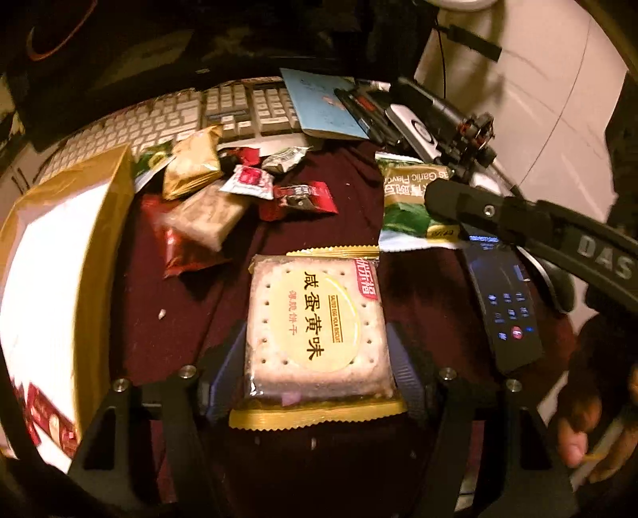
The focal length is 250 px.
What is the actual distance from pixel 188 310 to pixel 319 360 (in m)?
0.09

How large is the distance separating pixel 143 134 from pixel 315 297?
0.29 m

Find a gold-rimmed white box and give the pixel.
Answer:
(56, 275)

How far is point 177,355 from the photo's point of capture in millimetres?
124

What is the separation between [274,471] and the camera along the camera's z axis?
9.5 centimetres

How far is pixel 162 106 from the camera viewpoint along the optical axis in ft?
0.77

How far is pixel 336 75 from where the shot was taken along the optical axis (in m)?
0.31

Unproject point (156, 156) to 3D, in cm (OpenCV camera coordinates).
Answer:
(-15.1, -10.1, 17.8)

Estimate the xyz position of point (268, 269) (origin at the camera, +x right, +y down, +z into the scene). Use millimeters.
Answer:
(-26, 3, 129)

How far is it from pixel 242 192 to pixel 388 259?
0.12m

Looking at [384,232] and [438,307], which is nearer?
[384,232]

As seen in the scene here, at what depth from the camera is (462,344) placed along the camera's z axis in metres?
0.15

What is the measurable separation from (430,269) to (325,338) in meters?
0.11

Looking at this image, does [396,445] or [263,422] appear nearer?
[263,422]

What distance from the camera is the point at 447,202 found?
108 mm

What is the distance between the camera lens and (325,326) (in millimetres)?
113

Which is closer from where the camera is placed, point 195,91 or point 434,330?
point 434,330

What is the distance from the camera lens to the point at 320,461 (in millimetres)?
101
